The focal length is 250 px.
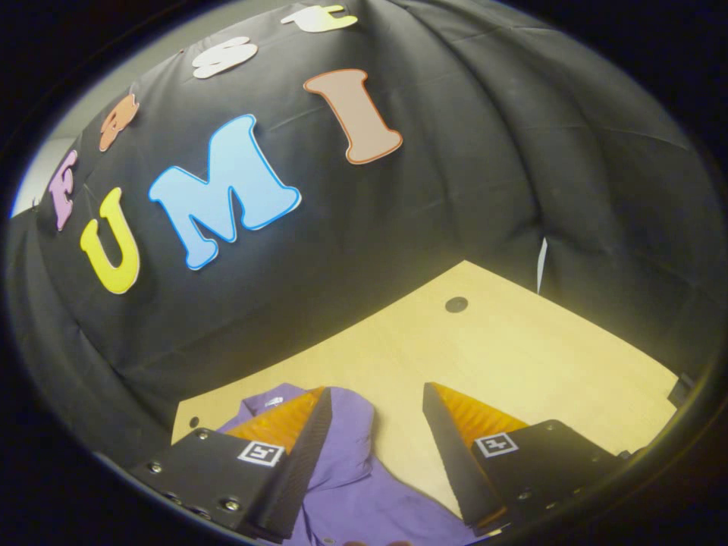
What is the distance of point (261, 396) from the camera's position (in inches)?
19.34

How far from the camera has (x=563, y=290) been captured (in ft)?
1.914

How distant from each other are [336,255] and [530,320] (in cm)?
46.6

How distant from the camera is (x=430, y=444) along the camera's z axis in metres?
0.266

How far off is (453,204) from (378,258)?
27.4 cm

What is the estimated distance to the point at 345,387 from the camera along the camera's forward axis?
459 mm

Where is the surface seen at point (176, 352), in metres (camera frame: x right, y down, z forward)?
(-0.615, 0.286, 0.577)

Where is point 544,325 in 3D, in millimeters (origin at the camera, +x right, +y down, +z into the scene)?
(348, 113, 366)

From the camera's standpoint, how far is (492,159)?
0.513m

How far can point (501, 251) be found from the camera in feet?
2.166

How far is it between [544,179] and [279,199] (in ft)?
2.133

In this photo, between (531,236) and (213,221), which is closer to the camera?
(213,221)

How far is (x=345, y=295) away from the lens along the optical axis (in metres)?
0.629

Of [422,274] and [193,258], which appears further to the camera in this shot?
[422,274]

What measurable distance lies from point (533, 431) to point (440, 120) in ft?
2.250

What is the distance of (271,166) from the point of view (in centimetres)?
44.1

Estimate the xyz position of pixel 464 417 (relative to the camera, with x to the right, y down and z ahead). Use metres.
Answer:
(0.048, 0.078, 0.090)

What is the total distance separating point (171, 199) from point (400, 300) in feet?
2.251

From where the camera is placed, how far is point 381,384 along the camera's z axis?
432 mm

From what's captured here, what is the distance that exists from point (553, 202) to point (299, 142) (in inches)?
25.32

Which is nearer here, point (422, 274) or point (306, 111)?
point (306, 111)
